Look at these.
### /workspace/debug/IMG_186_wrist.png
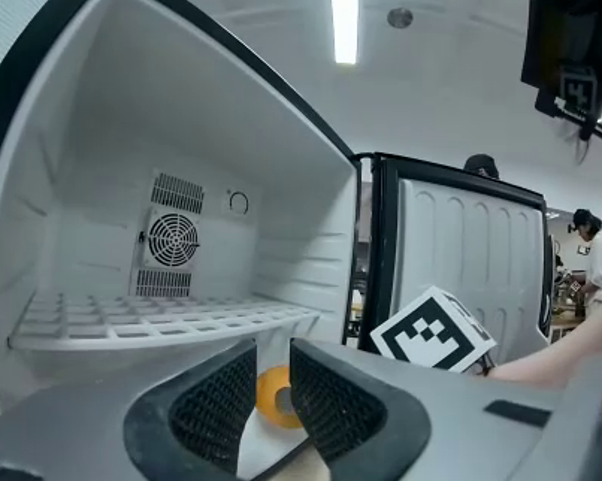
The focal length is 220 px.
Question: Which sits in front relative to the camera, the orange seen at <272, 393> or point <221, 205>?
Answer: The orange seen at <272, 393>.

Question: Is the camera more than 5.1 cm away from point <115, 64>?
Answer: Yes.

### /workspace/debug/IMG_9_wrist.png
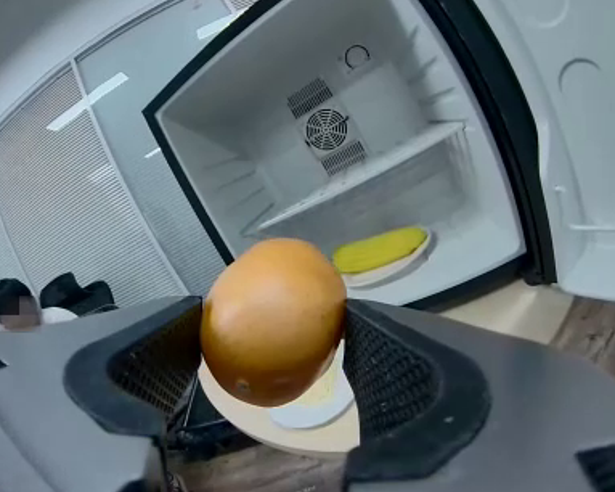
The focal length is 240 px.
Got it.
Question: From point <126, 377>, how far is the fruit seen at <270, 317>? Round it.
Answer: 5 cm.

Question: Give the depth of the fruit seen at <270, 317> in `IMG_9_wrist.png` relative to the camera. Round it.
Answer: 8 cm.

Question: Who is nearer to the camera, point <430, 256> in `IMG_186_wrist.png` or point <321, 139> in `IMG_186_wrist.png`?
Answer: Point <321, 139> in `IMG_186_wrist.png`.

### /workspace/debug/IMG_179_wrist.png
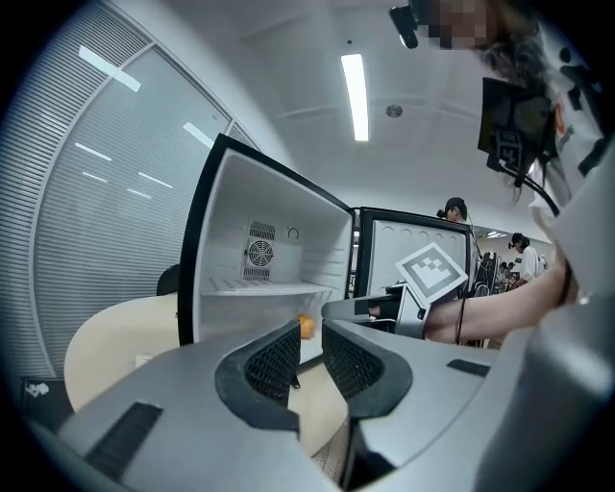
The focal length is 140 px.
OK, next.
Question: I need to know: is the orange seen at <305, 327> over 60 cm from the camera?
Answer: No.

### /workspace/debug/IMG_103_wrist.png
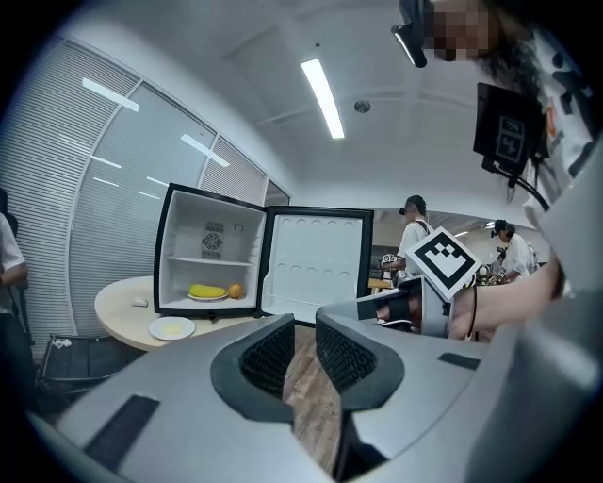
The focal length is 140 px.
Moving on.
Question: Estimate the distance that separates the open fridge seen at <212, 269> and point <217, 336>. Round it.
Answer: 71 cm.

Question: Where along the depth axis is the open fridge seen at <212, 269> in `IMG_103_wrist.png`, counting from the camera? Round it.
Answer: 64 cm.

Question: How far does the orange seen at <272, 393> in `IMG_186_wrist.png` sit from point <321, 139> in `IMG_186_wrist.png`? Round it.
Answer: 30 cm.

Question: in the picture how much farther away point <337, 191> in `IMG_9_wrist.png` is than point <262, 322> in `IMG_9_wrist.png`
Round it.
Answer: 24 cm.

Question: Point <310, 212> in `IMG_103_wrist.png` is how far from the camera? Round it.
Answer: 53 cm.

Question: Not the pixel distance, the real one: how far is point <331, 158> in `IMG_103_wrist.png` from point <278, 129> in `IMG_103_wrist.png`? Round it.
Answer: 128 cm.

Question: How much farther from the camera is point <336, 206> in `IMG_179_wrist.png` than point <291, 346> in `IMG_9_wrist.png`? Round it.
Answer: 30 cm.

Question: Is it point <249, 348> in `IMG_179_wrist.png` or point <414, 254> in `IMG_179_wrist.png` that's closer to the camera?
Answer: Point <249, 348> in `IMG_179_wrist.png`.

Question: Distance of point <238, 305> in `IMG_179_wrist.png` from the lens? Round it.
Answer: 40 cm.

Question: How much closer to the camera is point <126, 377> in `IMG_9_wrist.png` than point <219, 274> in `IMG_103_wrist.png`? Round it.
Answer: 61 cm.

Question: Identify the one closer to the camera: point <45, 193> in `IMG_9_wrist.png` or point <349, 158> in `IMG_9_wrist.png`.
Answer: Point <349, 158> in `IMG_9_wrist.png`.

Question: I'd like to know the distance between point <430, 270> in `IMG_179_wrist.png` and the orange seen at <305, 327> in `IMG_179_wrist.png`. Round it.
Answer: 36 cm.

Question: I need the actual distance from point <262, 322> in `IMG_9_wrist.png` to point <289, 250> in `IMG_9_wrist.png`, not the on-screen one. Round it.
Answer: 3 cm.

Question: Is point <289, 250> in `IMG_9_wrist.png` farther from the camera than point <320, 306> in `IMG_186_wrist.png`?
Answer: No.

